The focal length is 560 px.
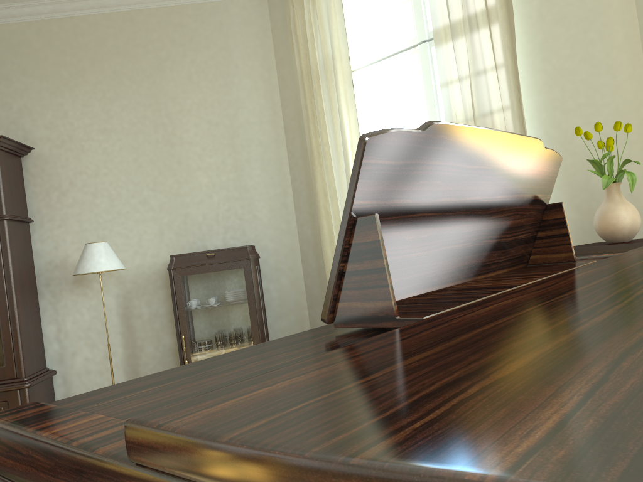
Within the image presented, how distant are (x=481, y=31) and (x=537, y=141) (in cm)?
249

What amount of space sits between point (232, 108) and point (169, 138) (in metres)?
0.59

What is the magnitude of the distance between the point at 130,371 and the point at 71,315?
2.18 ft

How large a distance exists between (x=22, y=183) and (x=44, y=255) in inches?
24.1

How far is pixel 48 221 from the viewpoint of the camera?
182 inches

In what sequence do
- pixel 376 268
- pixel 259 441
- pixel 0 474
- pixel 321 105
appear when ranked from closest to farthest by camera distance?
pixel 259 441 < pixel 0 474 < pixel 376 268 < pixel 321 105

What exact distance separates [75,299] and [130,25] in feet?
7.68

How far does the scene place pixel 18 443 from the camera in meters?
0.45

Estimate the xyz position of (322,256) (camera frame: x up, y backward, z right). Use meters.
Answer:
(-0.13, -4.55, 0.01)

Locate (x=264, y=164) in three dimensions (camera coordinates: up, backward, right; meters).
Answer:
(0.65, -4.72, -0.49)

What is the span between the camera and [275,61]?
4.74 meters

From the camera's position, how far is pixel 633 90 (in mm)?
2963

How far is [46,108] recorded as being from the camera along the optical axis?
4643 mm

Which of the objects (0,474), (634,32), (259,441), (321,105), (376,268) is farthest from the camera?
(321,105)

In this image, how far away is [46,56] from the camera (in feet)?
15.3

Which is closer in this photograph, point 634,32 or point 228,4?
point 634,32

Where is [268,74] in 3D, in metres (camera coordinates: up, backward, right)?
(1.41, -4.74, -0.45)

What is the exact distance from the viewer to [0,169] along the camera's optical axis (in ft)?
13.6

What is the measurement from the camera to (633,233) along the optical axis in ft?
8.86

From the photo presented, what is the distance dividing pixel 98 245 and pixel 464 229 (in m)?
3.67

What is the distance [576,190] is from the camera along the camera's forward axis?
319 centimetres

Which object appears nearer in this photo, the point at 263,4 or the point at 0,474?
the point at 0,474

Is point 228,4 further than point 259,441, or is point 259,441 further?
point 228,4
